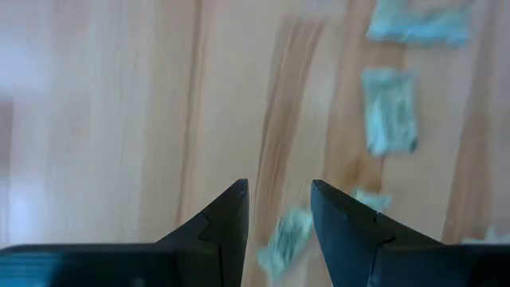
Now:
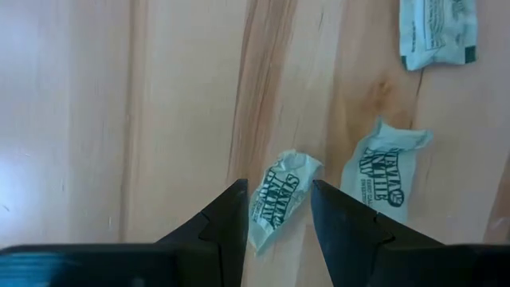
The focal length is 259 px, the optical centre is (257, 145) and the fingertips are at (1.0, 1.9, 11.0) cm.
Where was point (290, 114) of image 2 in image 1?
[296, 180]
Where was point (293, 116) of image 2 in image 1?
[298, 182]
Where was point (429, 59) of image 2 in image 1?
[386, 149]
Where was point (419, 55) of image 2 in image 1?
[380, 145]
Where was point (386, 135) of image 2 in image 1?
[361, 197]
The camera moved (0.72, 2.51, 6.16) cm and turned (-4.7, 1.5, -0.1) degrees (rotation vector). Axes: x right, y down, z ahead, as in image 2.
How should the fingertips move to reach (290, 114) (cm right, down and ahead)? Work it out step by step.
Match in image 1: (296, 180)
Lens distortion: small
Corrected for the turn = (296, 180) rotated by (4.7, -1.5, 0.1) degrees = (289, 159)
Parallax in y = 159 - 114 = 45 px
Pixels from centre = 159 - 145 = 14 px
Depth = (focal length × move down - pixels from centre × move ahead) / parallax = (259 × 2.51 - 14 × 6.16) / 45 = (650.09 - 86.24) / 45 = 563.85 / 45 = 12.5 cm
Right of the camera = (x - centre x) × depth / focal length = (290 - 257) × 12.5 / 259 = 1.6 cm
Down from the camera = (y - centre y) × depth / focal length = (114 - 145) × 12.5 / 259 = -1.5 cm
Offset = (right, down, depth) - fingertips = (1.6, -1.5, 12.5) - (1.0, 1.9, 11.0) = (0.6, -3.4, 1.5) cm
Is that point where the fingertips would close? no
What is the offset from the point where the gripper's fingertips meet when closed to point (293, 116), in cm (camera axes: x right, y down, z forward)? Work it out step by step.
Match in image 1: (298, 182)
Lens distortion: small
Corrected for the turn = (298, 182) rotated by (4.7, -1.5, 0.1) degrees = (291, 160)
Parallax in y = 160 - 116 = 44 px
Pixels from centre = 160 - 145 = 15 px
Depth = (focal length × move down - pixels from centre × move ahead) / parallax = (259 × 2.51 - 15 × 6.16) / 44 = (650.09 - 92.4) / 44 = 557.69 / 44 = 12.7 cm
Right of the camera = (x - centre x) × depth / focal length = (293 - 257) × 12.7 / 259 = 1.8 cm
Down from the camera = (y - centre y) × depth / focal length = (116 - 145) × 12.7 / 259 = -1.4 cm
Offset = (right, down, depth) - fingertips = (1.8, -1.4, 12.7) - (1.0, 1.9, 11.0) = (0.8, -3.3, 1.7) cm
Is that point where the fingertips would close? no
